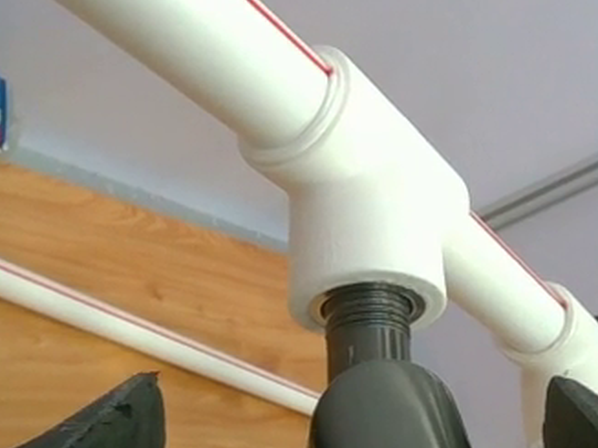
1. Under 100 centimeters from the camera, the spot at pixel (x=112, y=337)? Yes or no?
Yes
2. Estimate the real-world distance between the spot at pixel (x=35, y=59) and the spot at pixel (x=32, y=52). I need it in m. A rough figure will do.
0.01 meters
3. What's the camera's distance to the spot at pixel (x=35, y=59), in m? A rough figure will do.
0.60 meters
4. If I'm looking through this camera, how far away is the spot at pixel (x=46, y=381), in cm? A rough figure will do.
58 centimeters
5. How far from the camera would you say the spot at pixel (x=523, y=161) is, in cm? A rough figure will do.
94 centimeters
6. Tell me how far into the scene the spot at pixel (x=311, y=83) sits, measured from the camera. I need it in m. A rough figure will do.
0.17 meters
